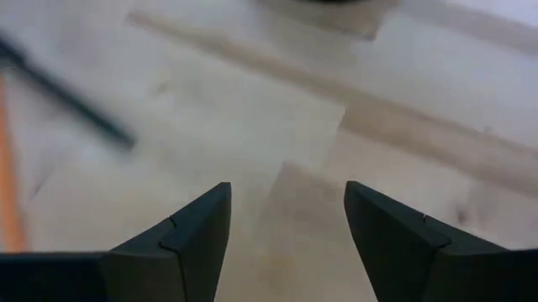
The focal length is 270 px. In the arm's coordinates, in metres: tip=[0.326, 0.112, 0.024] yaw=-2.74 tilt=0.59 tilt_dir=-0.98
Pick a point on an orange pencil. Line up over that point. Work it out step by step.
Orange pencil: at (12, 225)
Going straight down, the gripper lands at: (296, 199)
Gap right in the image ≈ -0.160 m
Gap up in the image ≈ -0.016 m
Image right, in the arm's axes = (cos(yaw), sin(yaw)) = (cos(-2.74), sin(-2.74)) = (-0.920, -0.391)
Image up, in the arm's axes = (-sin(yaw), cos(yaw)) = (0.391, -0.920)
Move = gap right × image right + gap up × image up = -0.160 × (-0.920, -0.391) + (-0.016) × (0.391, -0.920) = (0.141, 0.077) m
New position = tip + move = (0.326, 0.112) + (0.141, 0.077) = (0.467, 0.189) m
Length of the move = √(0.141² + 0.077²) = 0.161 m
Lined up to begin with (within 0.02 m)? 0.161 ≥ 0.02, so no
